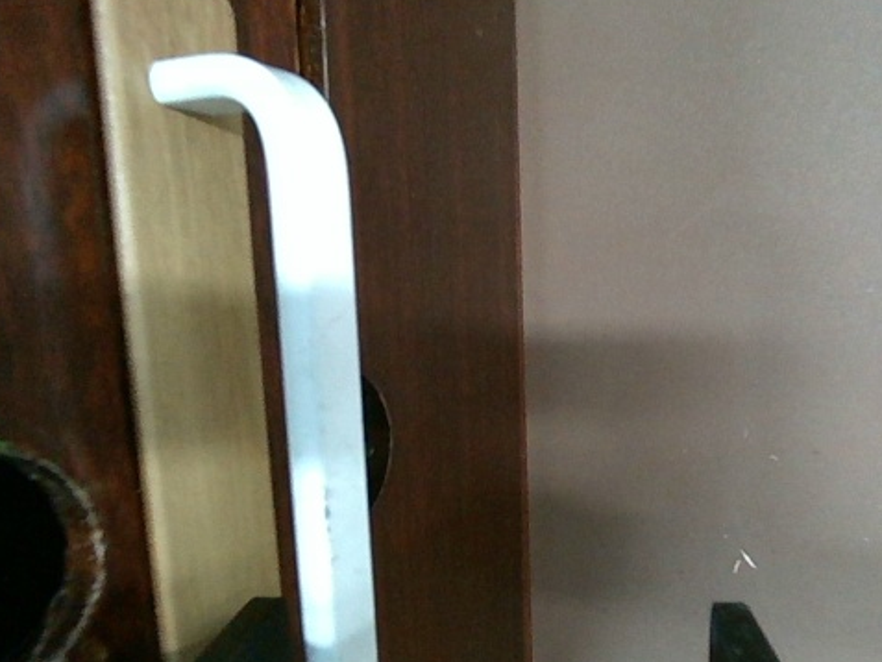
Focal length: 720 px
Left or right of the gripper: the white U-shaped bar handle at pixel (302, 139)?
left

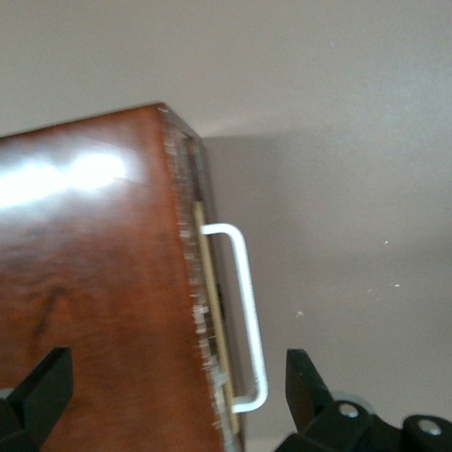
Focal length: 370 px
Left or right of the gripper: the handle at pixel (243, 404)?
right

